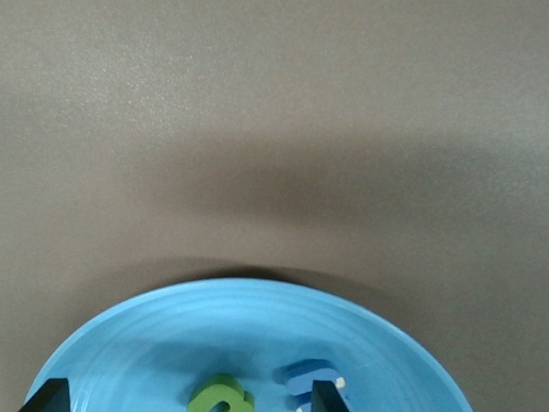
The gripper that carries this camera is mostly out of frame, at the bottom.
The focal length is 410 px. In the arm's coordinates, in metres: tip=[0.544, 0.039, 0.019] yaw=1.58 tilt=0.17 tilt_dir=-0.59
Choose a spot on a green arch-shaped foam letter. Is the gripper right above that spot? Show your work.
Green arch-shaped foam letter: at (221, 404)
Where the gripper would land: (198, 372)
Offset right in the image ≈ 0.011 m
Offset up in the image ≈ -0.015 m
Image right, in the arm's axes = (cos(yaw), sin(yaw)) = (cos(1.58), sin(1.58)) = (-0.009, 1.000)
Image up, in the arm's axes = (-sin(yaw), cos(yaw)) = (-1.000, -0.009)
Move = offset right × image right + offset up × image up = 0.011 × (-0.009, 1.000) + (-0.015) × (-1.000, -0.009) = (0.015, 0.011) m
New position = tip + move = (0.544, 0.039) + (0.015, 0.011) = (0.559, 0.050) m
Distance to move = √(0.015² + 0.011²) = 0.019 m
Lined up (within 0.02 m)? 0.019 < 0.02, so yes
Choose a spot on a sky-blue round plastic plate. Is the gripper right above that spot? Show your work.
Sky-blue round plastic plate: at (404, 355)
Where the gripper would land: (198, 372)
Offset right in the image ≈ 0.084 m
Offset up in the image ≈ 0.019 m
Image right, in the arm's axes = (cos(yaw), sin(yaw)) = (cos(1.58), sin(1.58)) = (-0.009, 1.000)
Image up, in the arm's axes = (-sin(yaw), cos(yaw)) = (-1.000, -0.009)
Move = offset right × image right + offset up × image up = 0.084 × (-0.009, 1.000) + 0.019 × (-1.000, -0.009) = (-0.020, 0.084) m
New position = tip + move = (0.544, 0.039) + (-0.020, 0.084) = (0.524, 0.123) m
Distance to move = √((-0.020)² + 0.084²) = 0.086 m
Lined up (within 0.02 m)? 0.086 ≥ 0.02, so no
